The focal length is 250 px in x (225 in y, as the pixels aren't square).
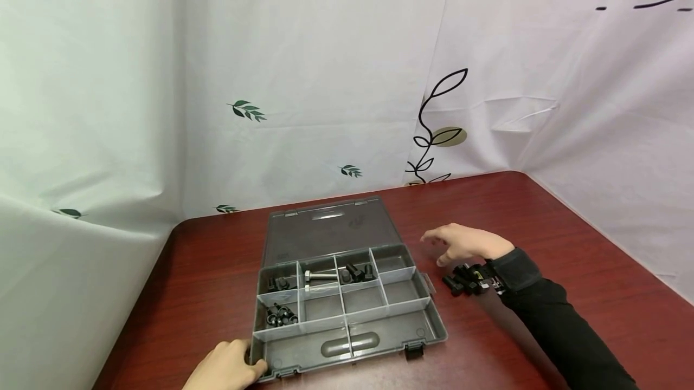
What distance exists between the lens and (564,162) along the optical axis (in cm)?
61.0

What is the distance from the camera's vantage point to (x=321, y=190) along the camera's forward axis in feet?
2.22

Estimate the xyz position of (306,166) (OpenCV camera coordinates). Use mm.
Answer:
(-113, -78, 610)

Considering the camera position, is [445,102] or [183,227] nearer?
[445,102]

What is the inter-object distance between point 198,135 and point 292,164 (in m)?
0.20

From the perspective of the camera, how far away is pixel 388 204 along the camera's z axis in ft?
2.30

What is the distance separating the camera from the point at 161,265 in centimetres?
56.4

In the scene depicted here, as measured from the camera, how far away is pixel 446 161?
680 millimetres

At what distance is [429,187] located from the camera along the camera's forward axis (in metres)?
0.74

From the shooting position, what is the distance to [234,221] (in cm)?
66.6

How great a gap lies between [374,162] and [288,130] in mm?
231

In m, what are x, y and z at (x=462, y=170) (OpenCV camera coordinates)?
(0.315, -0.079, 0.710)

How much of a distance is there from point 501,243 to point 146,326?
2.091 ft

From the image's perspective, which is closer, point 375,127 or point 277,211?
point 375,127

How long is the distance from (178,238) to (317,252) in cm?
36.2

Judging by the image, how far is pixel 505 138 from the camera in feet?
2.14

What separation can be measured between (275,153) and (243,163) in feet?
0.25

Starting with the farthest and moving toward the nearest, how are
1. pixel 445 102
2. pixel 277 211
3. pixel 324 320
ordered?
pixel 277 211, pixel 445 102, pixel 324 320

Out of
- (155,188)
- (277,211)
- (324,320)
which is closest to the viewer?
(324,320)

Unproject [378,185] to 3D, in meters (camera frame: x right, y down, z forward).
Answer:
(0.074, -0.032, 0.707)

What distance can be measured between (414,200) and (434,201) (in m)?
0.05

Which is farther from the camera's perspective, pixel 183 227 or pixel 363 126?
pixel 183 227

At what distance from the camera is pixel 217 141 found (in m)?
0.52
